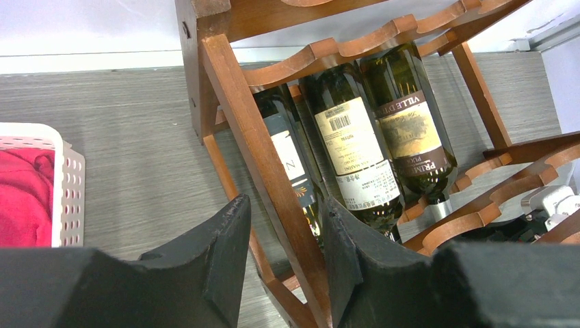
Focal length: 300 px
From the fingertips, how far forward (along the gripper axis) is the label at 343,121? Round it. Tell me briefly.
Roughly 0.17 meters ahead of the tips.
Along the approach direction, how far is the rack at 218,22 past the fingertips? Round it. Tell me briefly.
I'd say 0.04 meters.
Operator check: the wine bottle at 274,102 left or right of TCP? Tell me briefly.
Going by the photo, left.
Right or left: which way to slide the gripper toward the label at 343,121? Tell me briefly.
Hmm, right.
Robot, how far forward along the tool axis is the wine bottle at 274,102 from your fingertips? Round it. Tell me briefly.
About 0.16 meters, forward only.
What is the lateral distance, with direction, from the gripper tips to the rack? Round it. Tell me briefly.
Something like 0.03 meters to the left.
